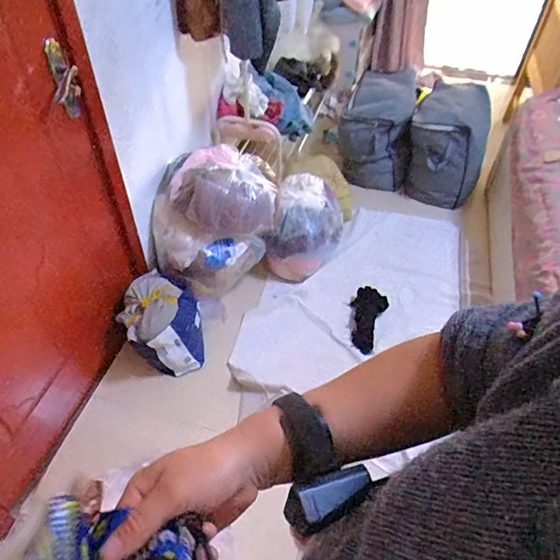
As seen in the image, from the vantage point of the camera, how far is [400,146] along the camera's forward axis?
2.141m

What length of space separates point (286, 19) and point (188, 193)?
1027 millimetres

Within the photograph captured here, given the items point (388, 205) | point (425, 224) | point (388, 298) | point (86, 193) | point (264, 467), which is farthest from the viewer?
point (388, 205)

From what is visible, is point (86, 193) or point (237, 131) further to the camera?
point (237, 131)

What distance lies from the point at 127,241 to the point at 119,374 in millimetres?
440

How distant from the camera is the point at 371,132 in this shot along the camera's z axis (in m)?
2.164

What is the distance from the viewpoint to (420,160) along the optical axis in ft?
7.119

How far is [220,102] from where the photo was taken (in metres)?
2.005

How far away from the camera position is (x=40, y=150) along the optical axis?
121.8cm

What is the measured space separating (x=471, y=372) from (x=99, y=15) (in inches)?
55.26

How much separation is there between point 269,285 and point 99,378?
0.700 meters

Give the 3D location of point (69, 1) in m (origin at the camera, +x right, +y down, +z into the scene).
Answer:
(-0.475, -0.628, 1.037)

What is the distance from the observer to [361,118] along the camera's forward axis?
2150 millimetres

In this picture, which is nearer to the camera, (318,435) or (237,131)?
(318,435)

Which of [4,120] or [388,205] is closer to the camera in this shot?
[4,120]

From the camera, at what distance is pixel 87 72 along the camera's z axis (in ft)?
3.909

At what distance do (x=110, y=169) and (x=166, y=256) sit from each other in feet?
1.289

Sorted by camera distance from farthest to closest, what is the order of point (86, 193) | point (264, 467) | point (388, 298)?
point (388, 298)
point (86, 193)
point (264, 467)

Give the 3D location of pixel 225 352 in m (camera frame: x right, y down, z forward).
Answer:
(-0.189, 0.254, 1.598)

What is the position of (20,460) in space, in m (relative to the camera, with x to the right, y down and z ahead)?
(-0.724, 0.505, 1.280)

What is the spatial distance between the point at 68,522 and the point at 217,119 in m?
2.021

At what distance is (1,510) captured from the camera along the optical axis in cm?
118.9

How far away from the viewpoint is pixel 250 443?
0.352 metres
